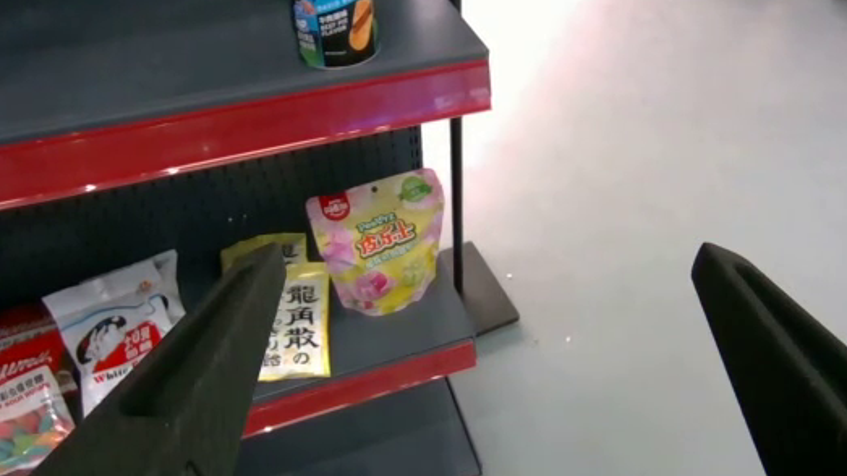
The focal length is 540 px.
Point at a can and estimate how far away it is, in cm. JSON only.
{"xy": [334, 46], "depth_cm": 40.4}
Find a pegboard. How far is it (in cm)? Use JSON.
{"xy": [13, 255], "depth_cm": 77.3}
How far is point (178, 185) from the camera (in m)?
0.802
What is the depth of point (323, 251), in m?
0.698
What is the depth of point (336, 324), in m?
0.788
